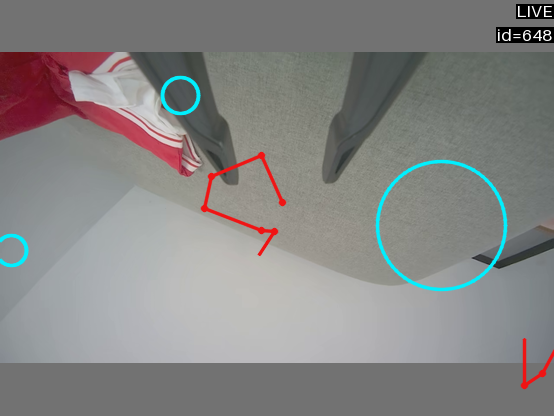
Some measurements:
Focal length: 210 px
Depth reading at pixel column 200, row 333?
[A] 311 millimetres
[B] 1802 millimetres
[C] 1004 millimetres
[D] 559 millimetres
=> [D]
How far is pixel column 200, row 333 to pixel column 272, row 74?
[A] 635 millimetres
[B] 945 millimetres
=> [A]
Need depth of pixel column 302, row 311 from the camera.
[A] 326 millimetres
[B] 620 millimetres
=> [B]
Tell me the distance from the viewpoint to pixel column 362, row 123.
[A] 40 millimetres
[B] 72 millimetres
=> [B]
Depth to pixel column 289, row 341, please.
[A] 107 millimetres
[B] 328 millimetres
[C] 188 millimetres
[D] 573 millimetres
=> [D]
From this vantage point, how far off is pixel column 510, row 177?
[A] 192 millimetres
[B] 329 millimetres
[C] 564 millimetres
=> [A]
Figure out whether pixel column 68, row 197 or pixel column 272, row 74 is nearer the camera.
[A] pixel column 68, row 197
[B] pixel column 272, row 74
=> [B]
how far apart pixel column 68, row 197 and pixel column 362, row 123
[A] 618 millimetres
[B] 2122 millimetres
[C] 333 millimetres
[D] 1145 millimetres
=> [D]
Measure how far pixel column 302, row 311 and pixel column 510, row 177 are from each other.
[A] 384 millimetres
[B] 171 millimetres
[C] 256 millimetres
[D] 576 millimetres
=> [D]
